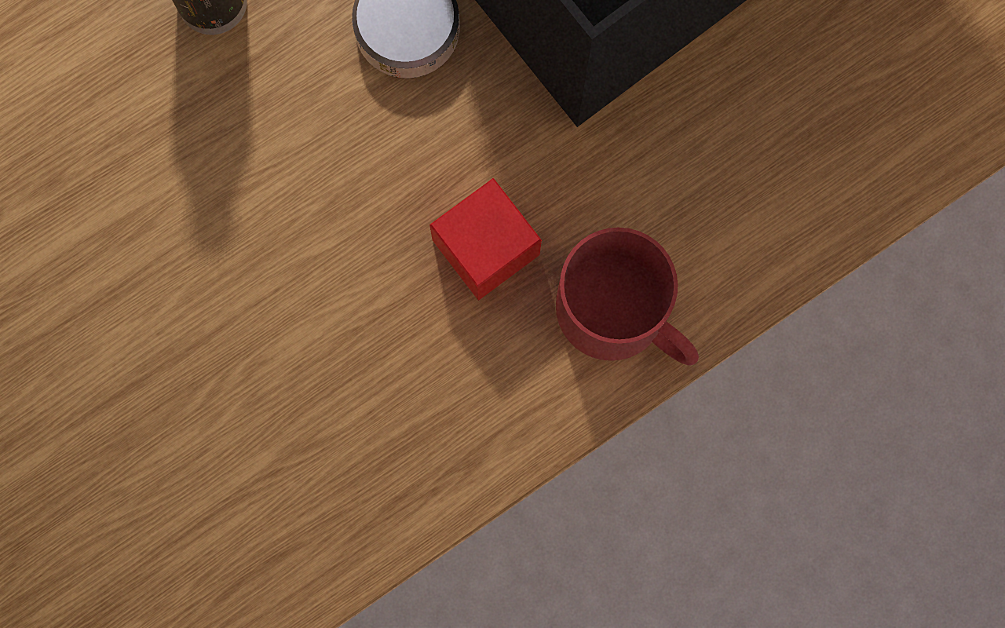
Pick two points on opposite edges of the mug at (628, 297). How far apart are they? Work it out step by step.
True size ~ 10.0 cm
Opposite edges: (625, 358), (633, 229)
Apparent size = sqrt((633 - 625)**2 + (358 - 229)**2) = 129 px
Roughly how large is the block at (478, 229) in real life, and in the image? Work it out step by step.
True size ~ 6.9 cm
Opposite edges: (459, 203), (512, 274)
Apparent size = sqrt((512 - 459)**2 + (274 - 203)**2) = 89 px
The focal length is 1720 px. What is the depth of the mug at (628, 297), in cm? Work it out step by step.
Depth = focal length * true size / apparent size = 1720 * 10.0 / 129 = 133.3 cm
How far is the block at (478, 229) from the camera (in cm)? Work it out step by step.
Depth = focal length * true size / apparent size = 1720 * 6.9 / 89 = 133.3 cm
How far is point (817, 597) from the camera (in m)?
2.25
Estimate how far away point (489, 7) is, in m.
1.37
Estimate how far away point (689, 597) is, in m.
2.25
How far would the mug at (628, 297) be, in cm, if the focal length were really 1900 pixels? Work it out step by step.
Depth = focal length * true size / apparent size = 1900 * 10.0 / 129 = 147.3 cm
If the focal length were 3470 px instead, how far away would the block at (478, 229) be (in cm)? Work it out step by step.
Depth = focal length * true size / apparent size = 3470 * 6.9 / 89 = 269.0 cm
